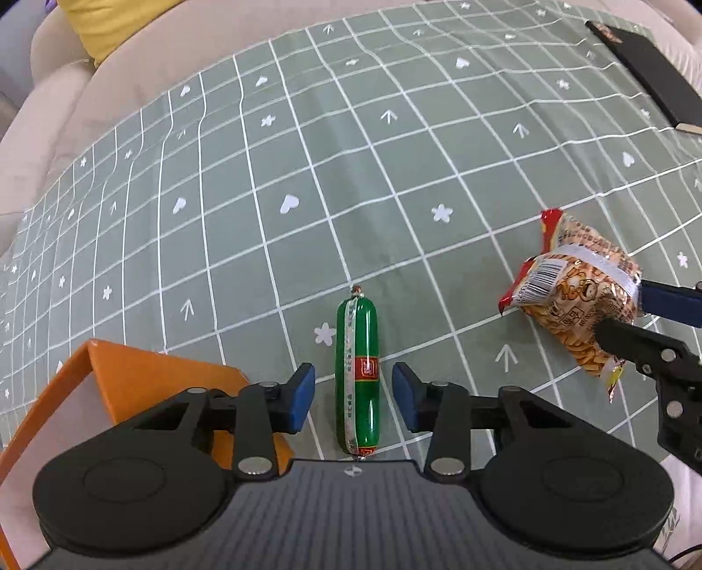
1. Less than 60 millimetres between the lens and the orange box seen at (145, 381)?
no
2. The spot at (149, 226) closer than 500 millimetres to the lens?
yes
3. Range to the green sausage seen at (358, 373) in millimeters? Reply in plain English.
The depth at the green sausage seen at (358, 373) is 159 millimetres.
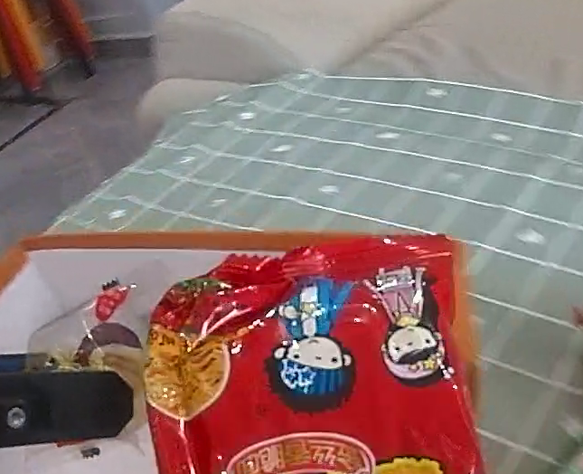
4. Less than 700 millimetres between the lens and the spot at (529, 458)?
yes
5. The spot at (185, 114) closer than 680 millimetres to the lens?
no
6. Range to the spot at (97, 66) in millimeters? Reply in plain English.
The depth at the spot at (97, 66) is 2555 millimetres.
